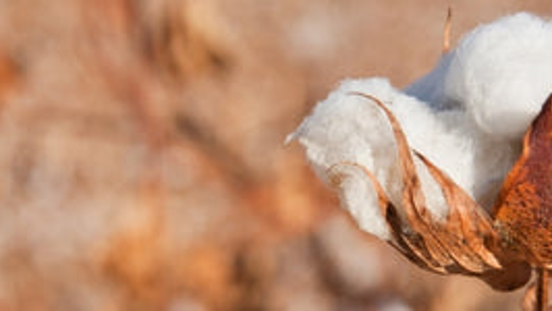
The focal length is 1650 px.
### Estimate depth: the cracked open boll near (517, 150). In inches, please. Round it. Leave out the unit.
11

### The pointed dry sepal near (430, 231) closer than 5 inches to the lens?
No.

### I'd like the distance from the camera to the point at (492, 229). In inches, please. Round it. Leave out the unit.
11

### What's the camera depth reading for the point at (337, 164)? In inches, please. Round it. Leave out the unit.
11

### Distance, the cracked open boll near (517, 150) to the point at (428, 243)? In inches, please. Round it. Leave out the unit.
1

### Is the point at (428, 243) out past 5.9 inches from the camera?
Yes.

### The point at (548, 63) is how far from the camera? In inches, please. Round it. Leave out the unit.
11

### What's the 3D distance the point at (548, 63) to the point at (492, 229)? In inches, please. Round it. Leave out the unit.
1

